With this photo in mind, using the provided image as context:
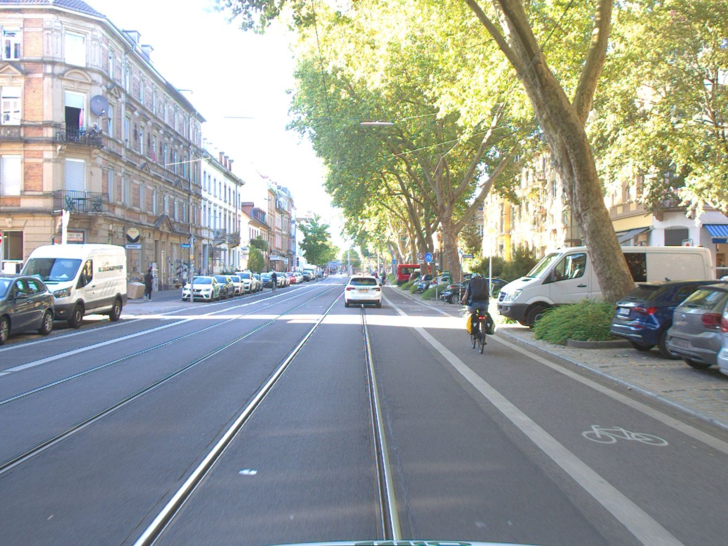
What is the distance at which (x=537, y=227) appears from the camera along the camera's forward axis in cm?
6964

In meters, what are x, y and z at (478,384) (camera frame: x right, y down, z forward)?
(1.69, 1.56, 10.81)

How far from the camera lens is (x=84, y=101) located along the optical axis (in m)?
41.7

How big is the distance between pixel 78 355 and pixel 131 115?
36659mm

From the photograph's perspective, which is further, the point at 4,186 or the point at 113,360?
the point at 4,186

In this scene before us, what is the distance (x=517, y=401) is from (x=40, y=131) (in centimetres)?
3757

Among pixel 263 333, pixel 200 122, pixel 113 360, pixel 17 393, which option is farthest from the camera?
pixel 200 122

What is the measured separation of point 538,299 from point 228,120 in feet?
64.5

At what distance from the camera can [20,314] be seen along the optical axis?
18.2 m

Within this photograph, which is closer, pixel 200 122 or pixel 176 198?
pixel 176 198

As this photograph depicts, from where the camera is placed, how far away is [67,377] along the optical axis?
1126cm

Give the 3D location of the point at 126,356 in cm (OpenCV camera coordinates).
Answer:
(-447, 151, 1391)

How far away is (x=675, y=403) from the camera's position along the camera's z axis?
957cm

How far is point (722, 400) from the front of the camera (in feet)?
31.0

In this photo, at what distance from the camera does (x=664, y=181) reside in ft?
111

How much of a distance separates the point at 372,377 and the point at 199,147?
199ft

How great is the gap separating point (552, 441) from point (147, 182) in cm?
4866

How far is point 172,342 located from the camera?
55.2 feet

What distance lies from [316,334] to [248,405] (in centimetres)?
1047

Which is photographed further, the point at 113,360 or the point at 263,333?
the point at 263,333

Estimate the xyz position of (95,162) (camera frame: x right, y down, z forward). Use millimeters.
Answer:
(-15210, -5991, 41813)

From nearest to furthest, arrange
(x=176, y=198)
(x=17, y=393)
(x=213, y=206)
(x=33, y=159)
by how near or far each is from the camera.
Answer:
1. (x=17, y=393)
2. (x=33, y=159)
3. (x=176, y=198)
4. (x=213, y=206)

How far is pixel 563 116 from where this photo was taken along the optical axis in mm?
17234
